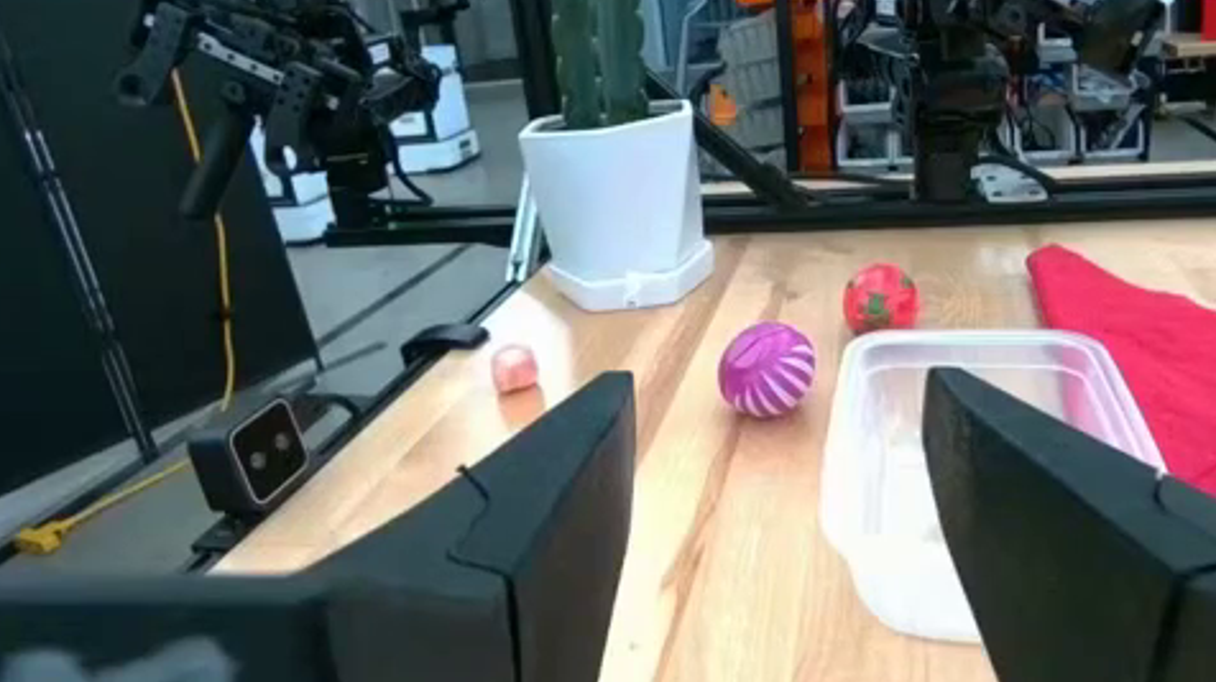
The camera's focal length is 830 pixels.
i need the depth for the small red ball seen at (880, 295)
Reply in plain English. The scene depth at the small red ball seen at (880, 295) is 0.510 metres.
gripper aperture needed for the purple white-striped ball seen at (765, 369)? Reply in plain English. The span of the purple white-striped ball seen at (765, 369) from edge to edge is 0.054 metres.
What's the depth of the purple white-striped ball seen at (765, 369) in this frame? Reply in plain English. In camera coordinates, the purple white-striped ball seen at (765, 369) has a depth of 0.443 metres.
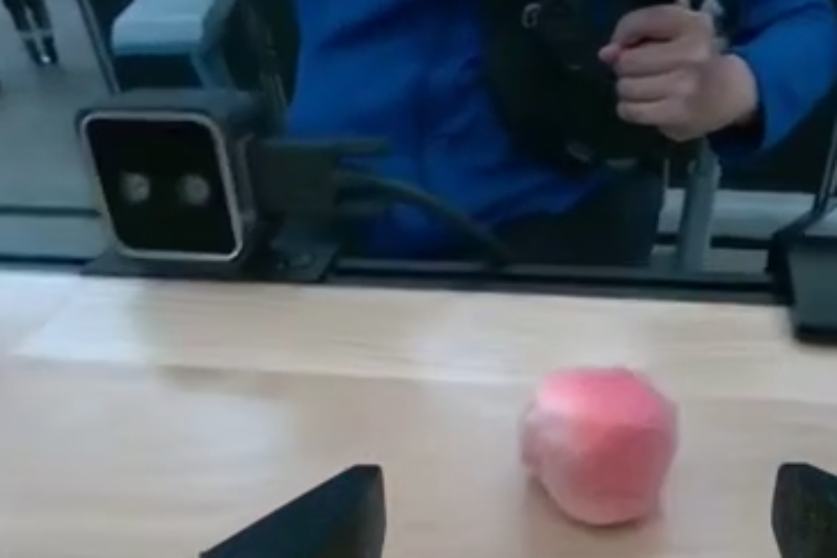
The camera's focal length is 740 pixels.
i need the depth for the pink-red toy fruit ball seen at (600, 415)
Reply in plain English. The scene depth at the pink-red toy fruit ball seen at (600, 415) is 0.135 metres.
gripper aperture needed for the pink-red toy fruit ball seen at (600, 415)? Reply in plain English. The span of the pink-red toy fruit ball seen at (600, 415) from edge to edge is 0.029 metres.
